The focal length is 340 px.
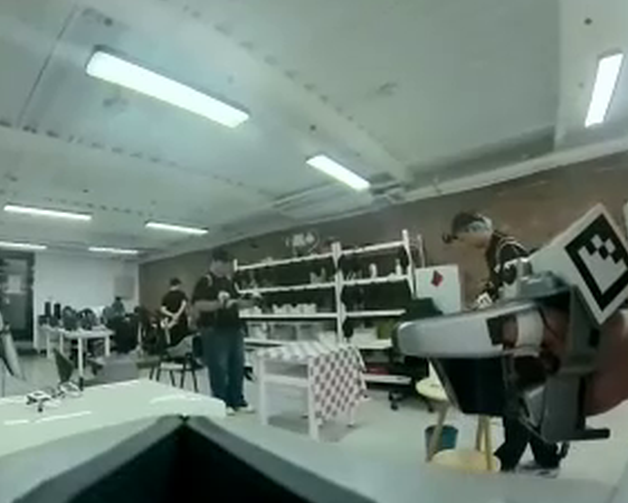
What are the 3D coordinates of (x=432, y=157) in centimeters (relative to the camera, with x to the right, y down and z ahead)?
(162.3, -122.4, 468.4)

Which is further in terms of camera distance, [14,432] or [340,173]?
[340,173]

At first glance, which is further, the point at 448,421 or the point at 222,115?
the point at 448,421

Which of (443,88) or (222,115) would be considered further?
(443,88)

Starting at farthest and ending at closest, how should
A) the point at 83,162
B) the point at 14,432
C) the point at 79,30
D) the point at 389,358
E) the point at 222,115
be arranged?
the point at 389,358 → the point at 83,162 → the point at 222,115 → the point at 79,30 → the point at 14,432

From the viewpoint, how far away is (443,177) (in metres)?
4.80

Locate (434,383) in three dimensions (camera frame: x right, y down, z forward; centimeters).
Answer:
(69.3, 70.7, 189.6)

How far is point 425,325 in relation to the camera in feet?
0.86

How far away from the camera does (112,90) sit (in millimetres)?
2171

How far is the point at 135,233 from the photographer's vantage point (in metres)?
4.99

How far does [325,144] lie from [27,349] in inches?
215.37

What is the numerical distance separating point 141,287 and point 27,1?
4.82m

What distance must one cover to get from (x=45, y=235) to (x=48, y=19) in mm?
4071

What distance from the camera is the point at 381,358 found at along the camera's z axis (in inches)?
184.19

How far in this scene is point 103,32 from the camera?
5.245 feet

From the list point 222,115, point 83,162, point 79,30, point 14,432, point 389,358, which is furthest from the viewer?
point 389,358

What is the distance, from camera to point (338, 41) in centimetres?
225.3

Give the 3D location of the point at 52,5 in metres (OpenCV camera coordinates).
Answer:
(-1.343, -1.475, 1.255)

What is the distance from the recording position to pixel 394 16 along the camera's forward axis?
2.09 metres

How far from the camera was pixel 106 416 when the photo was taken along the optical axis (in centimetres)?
42.4

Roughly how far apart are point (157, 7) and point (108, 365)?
2525 mm

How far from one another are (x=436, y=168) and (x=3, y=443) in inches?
210.02

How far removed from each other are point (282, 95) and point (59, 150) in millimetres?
2308
